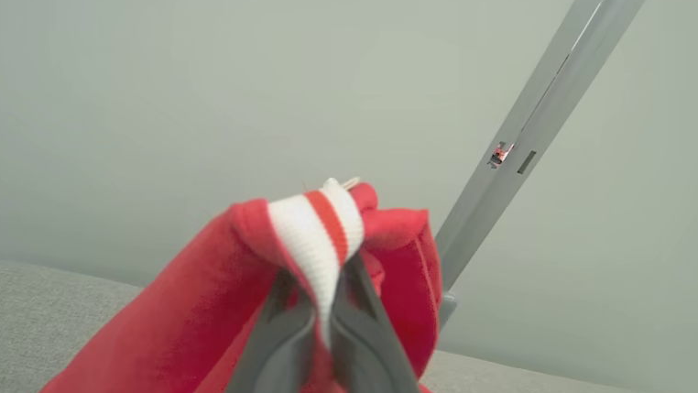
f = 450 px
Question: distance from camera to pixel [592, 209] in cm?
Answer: 66.1 centimeters or so.

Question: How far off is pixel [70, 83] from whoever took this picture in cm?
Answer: Maybe 50.3 centimeters.

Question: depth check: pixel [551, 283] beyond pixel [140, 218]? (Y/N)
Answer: Y

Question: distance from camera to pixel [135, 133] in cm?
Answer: Roughly 54.1 centimeters from the viewpoint.

